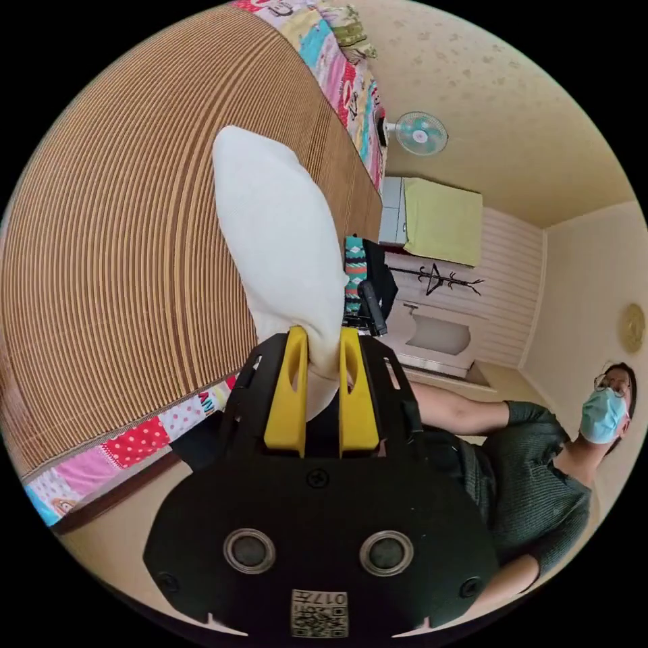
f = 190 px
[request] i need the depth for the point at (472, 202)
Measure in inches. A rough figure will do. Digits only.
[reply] 54
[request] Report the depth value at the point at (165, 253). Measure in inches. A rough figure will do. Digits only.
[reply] 6
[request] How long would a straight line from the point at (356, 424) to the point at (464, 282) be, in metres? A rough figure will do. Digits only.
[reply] 2.46
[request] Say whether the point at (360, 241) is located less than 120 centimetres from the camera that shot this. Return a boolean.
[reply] True
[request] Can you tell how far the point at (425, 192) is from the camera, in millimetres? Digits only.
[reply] 1465
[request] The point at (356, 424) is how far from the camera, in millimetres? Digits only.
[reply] 68
